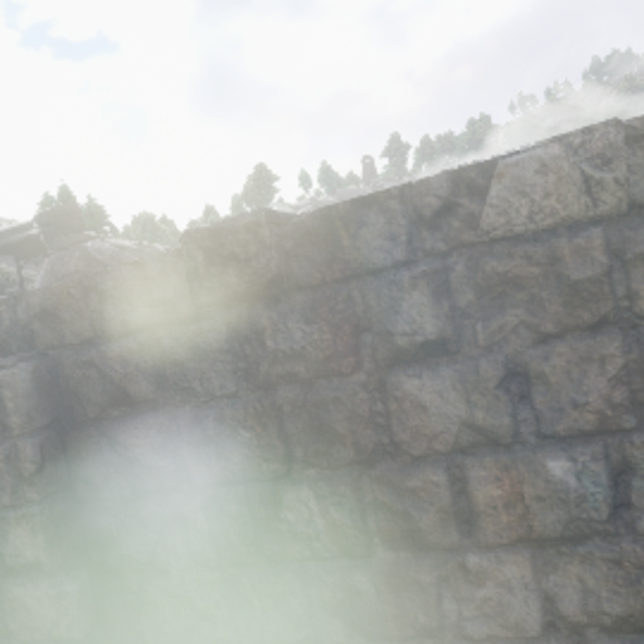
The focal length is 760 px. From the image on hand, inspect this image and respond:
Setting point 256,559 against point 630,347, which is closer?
point 630,347

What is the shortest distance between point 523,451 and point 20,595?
2.49 m

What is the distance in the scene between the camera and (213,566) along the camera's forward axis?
3.70 meters

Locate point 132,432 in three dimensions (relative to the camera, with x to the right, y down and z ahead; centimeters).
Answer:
(-96, 57, 373)

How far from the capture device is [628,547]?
329 cm

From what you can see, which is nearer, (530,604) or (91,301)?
(530,604)

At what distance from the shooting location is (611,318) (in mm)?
3255

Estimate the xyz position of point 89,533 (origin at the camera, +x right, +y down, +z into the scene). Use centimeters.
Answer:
(-124, 113, 384)

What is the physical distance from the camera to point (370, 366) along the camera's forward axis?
3.45 meters

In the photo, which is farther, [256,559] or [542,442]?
[256,559]

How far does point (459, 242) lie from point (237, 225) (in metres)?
0.96

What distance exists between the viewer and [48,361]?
3796mm

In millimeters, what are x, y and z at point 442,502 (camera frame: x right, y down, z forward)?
(497, 792, 3429)

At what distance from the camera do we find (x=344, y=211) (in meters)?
3.44

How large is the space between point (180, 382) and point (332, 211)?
1.07 meters

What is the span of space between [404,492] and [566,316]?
38.7 inches

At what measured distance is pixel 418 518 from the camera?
346 cm

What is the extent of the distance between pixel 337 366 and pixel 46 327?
5.00 feet

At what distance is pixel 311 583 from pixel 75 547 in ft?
4.05

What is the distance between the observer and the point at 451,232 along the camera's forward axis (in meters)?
3.36

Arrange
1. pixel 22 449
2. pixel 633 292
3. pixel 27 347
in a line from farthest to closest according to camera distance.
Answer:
pixel 27 347, pixel 22 449, pixel 633 292

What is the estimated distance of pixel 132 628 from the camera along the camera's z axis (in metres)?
3.84

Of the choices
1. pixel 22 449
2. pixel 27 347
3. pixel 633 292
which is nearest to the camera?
pixel 633 292
